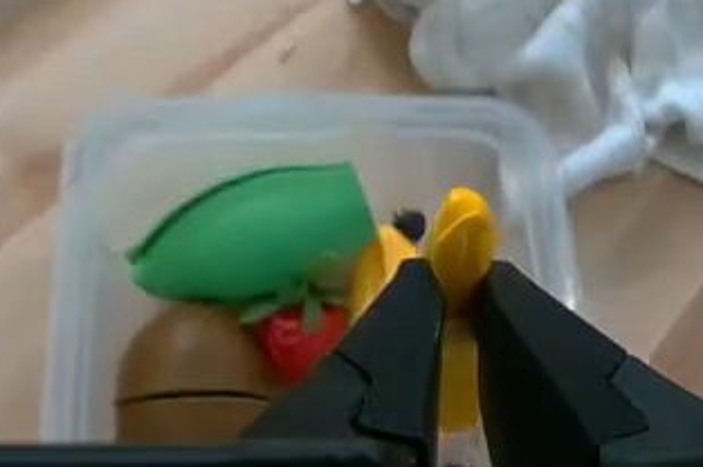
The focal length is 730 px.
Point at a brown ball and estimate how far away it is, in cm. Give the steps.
Location: (196, 376)
Endpoints: (120, 373), (270, 373)
Size in the image = 270 - 120 = 150 px
Actual size ≈ 5.0 cm
Distance = focal length · actual size / size in the image = 730 · 5.0 / 150 = 24.3 cm
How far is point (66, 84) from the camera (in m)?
0.318
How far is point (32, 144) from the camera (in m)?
0.307
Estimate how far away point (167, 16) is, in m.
0.339
